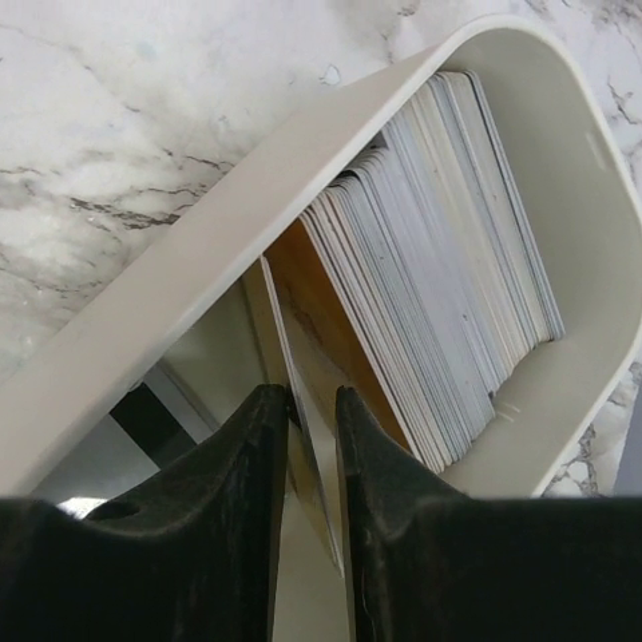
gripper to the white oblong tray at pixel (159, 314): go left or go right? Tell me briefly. The white oblong tray at pixel (159, 314)? left.
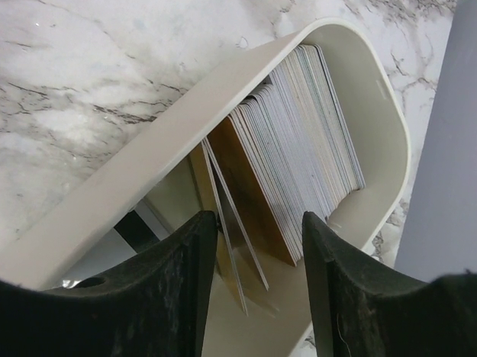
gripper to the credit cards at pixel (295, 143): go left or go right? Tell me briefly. The credit cards at pixel (295, 143)? right.
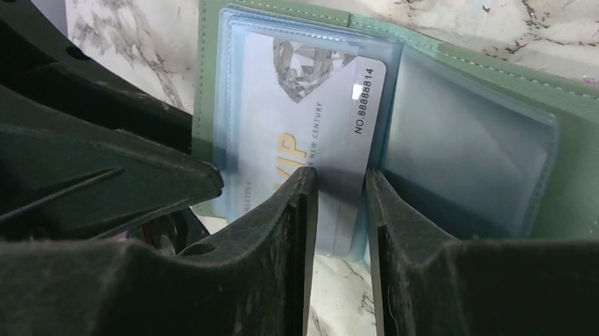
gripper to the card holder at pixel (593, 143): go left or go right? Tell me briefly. The card holder at pixel (593, 143)? right.
